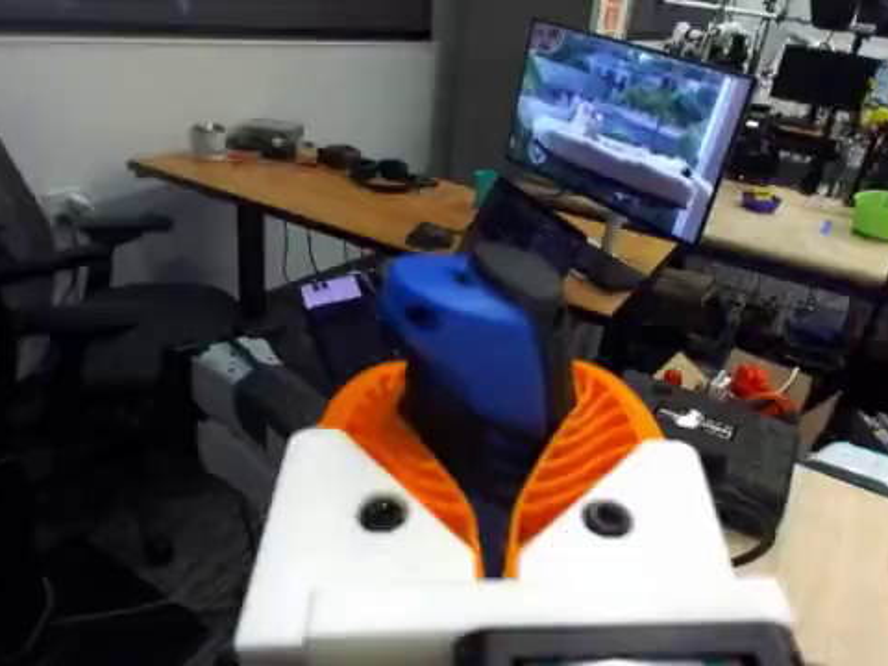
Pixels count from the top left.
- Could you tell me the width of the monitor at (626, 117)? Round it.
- That'd be about 0.4 metres.
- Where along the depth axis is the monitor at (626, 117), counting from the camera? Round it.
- Roughly 1.6 metres from the viewpoint.
